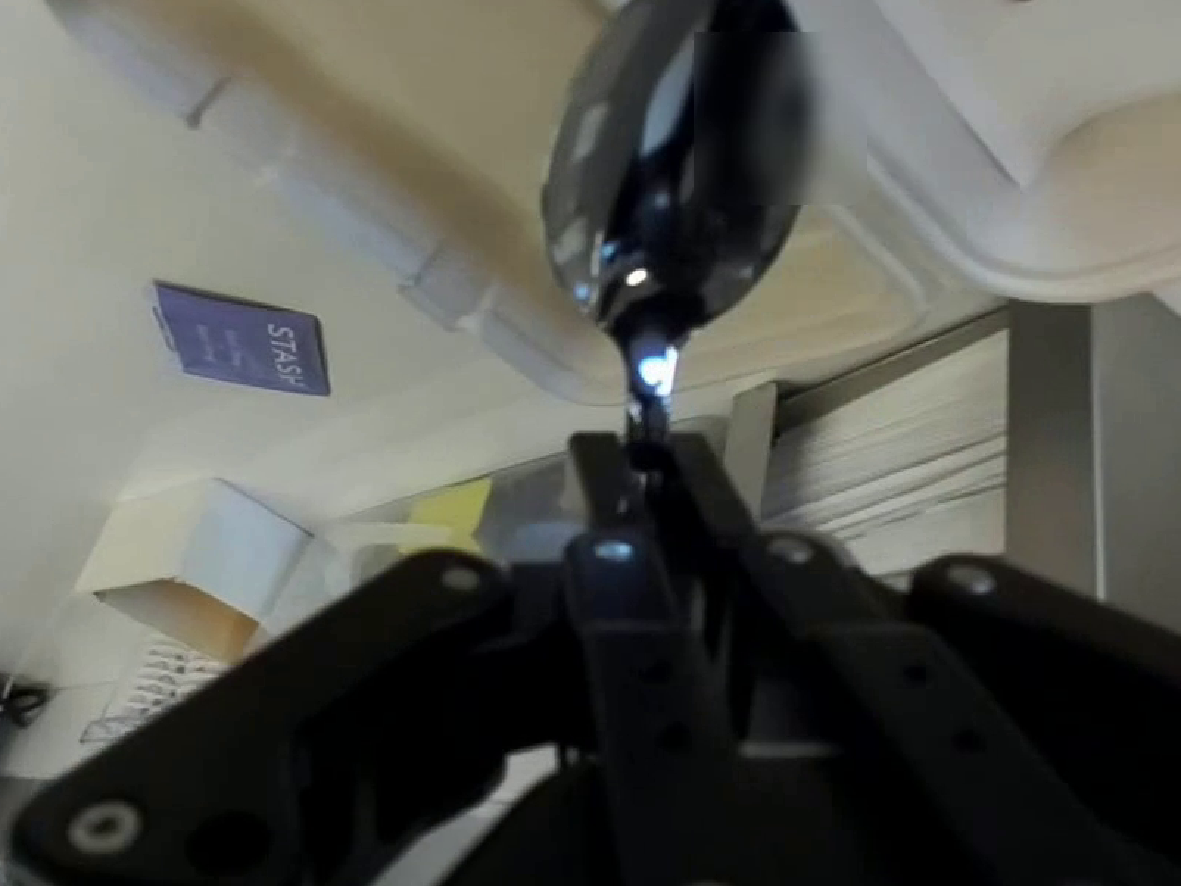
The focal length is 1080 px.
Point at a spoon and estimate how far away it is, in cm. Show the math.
Position in the image: (630, 159)
Edges: (549, 167), (785, 238)
Size in the image = √((785 − 549)² + (238 − 167)²) = 246 px
Actual size ≈ 3.8 cm
Distance from the camera = focal length × actual size / size in the image = 1080 × 3.8 / 246 = 16.7 cm
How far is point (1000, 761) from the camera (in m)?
0.085
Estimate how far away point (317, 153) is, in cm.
32.8
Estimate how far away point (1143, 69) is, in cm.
24.2
